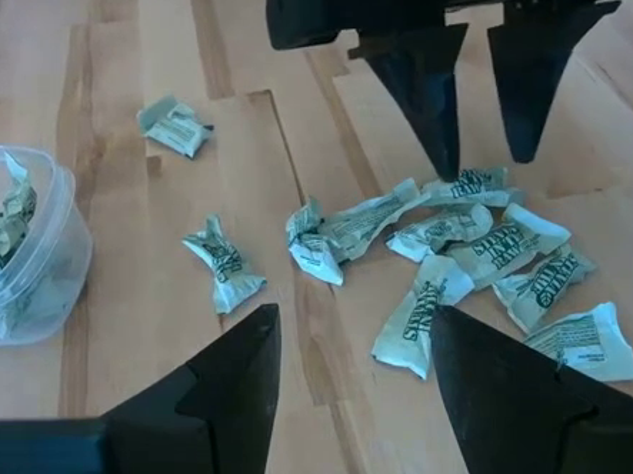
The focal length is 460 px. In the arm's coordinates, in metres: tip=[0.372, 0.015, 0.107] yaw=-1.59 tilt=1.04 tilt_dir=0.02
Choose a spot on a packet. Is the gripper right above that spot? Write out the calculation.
Packet: pixel (443, 284)
Going straight down, the gripper lands at: (359, 448)
Error right in the picture ≈ 0.043 m
Error up in the picture ≈ 0.068 m
Picture right, in the arm's axes = (cos(yaw), sin(yaw)) = (cos(-1.59), sin(-1.59)) = (-0.019, -1.000)
Picture up, in the arm's axes = (-sin(yaw), cos(yaw)) = (1.000, -0.019)
Move = error right * picture right + error up * picture up = 0.043 * (-0.019, -1.000) + 0.068 * (1.000, -0.019) = (0.067, -0.044) m
Target = tip + move = (0.372, 0.015) + (0.067, -0.044) = (0.439, -0.029) m
Length of the move = sqrt(0.067^2 + (-0.044)^2) = 0.080 m
Lined up (within 0.02 m)? 0.080 >= 0.02, so no
